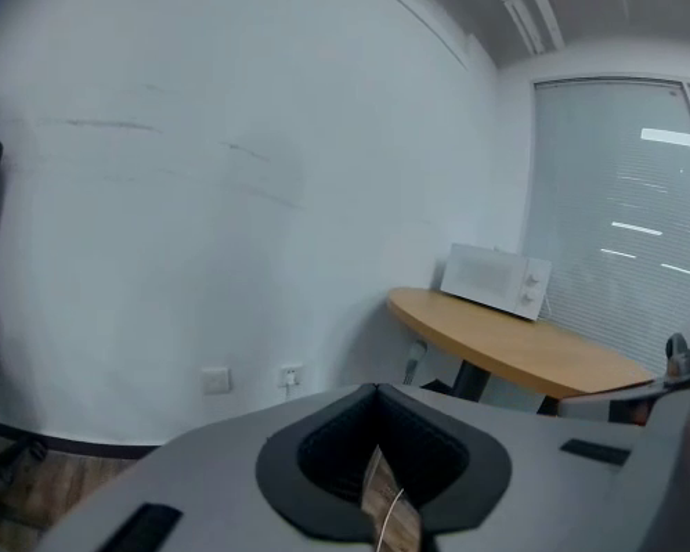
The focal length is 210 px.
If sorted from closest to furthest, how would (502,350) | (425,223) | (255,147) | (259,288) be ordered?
(502,350), (255,147), (259,288), (425,223)

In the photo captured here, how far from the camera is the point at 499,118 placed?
0.950 m

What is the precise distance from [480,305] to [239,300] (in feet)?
2.890

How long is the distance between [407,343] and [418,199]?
67.5 centimetres

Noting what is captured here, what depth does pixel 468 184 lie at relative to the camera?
912 mm

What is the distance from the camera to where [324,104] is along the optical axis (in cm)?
51.0

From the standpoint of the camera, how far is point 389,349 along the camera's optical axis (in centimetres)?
90.5

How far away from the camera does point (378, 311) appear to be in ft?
2.653

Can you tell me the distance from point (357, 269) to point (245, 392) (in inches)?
22.03

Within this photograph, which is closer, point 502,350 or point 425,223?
point 502,350

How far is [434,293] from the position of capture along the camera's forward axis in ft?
2.641

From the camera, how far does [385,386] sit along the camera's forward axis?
0.096m

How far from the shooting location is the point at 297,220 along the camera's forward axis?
0.571 meters

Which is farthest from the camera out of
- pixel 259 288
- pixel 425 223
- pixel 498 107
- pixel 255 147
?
pixel 498 107

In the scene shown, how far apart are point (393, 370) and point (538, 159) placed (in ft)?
4.723

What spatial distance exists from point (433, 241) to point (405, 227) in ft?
0.629

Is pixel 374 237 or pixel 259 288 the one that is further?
pixel 374 237

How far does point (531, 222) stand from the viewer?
0.847m

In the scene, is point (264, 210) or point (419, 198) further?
point (419, 198)

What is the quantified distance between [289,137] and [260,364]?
66.3 centimetres

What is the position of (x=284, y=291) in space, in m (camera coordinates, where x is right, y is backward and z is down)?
(-0.178, -0.605, 0.044)

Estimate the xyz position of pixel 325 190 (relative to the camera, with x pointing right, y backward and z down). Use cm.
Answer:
(-6.0, -58.6, -24.8)

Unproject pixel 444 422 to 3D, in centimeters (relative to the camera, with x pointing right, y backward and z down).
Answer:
(3.4, -5.9, 5.3)
